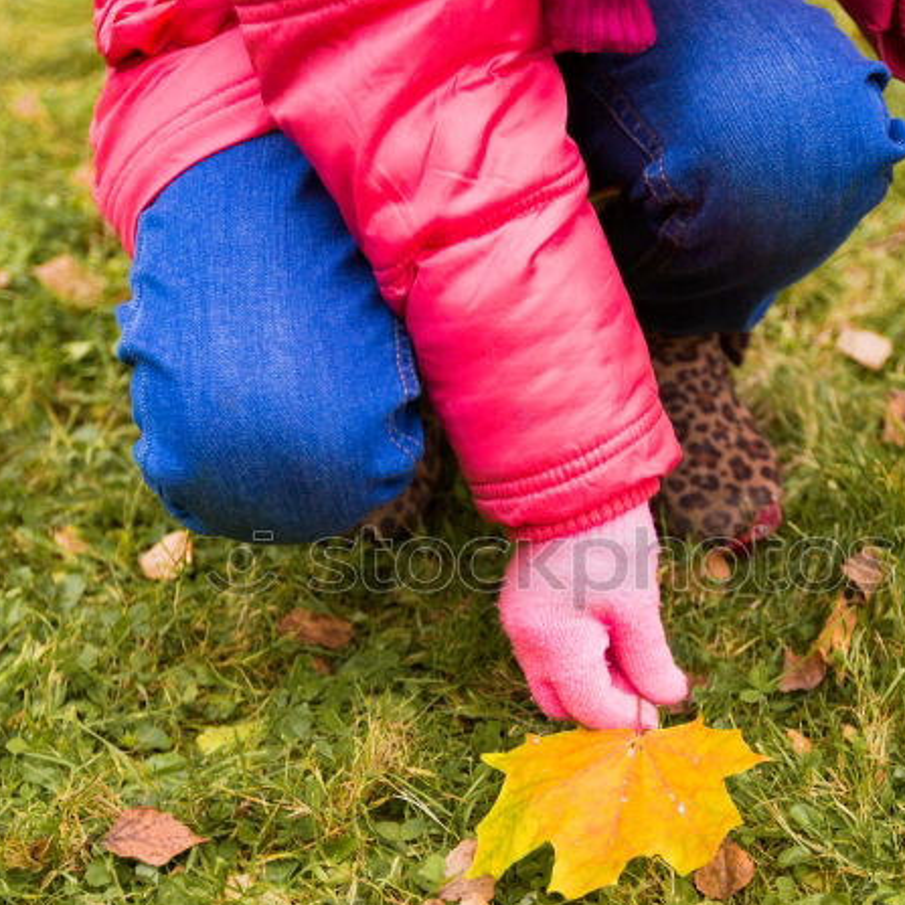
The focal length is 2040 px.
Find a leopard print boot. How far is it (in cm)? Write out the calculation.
Position in the image: (715, 446)
Opposite edges: (689, 335), (737, 553)
Size in the image = sqrt((737 - 689)**2 + (553 - 335)**2) = 223 px
True size ~ 11.5 cm
Depth = focal length * true size / size in the image = 2040 * 11.5 / 223 = 105.2 cm
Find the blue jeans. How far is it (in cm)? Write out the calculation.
Position in the image: (318, 318)
Opposite edges: (136, 422), (883, 69)
Size in the image = sqrt((883 - 136)**2 + (422 - 69)**2) = 826 px
True size ~ 36.7 cm
Depth = focal length * true size / size in the image = 2040 * 36.7 / 826 = 90.6 cm
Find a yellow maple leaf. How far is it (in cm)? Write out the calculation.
Position in the image: (612, 802)
Opposite edges: (476, 829), (762, 760)
Size in the image = sqrt((762 - 476)**2 + (829 - 760)**2) = 294 px
True size ~ 12.5 cm
Depth = focal length * true size / size in the image = 2040 * 12.5 / 294 = 86.7 cm
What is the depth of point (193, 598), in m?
1.023
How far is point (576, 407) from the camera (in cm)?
84.7
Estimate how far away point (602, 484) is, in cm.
85.7
